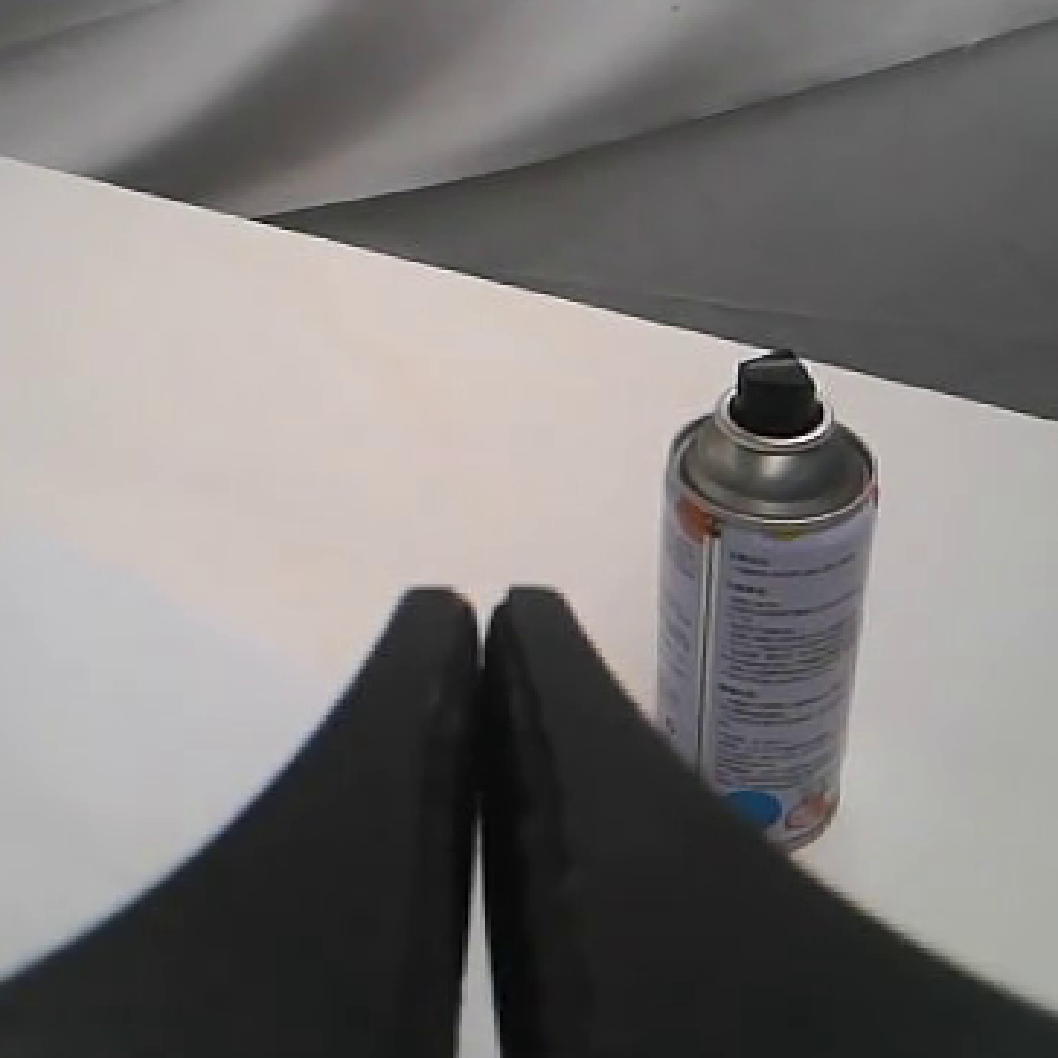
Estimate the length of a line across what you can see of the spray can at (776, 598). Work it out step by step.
True size ≈ 5.9 cm
Endpoints: (662, 592), (862, 604)
Size in the image = √((862 - 662)² + (604 - 592)²) = 200 px
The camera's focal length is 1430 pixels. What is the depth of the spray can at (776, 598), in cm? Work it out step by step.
Depth = focal length × true size / size in the image = 1430 × 5.9 / 200 = 42.2 cm
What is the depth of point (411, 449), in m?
0.681
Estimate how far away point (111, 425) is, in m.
0.706
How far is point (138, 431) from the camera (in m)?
0.700
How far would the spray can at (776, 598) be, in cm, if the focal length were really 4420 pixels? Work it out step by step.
Depth = focal length × true size / size in the image = 4420 × 5.9 / 200 = 130.4 cm
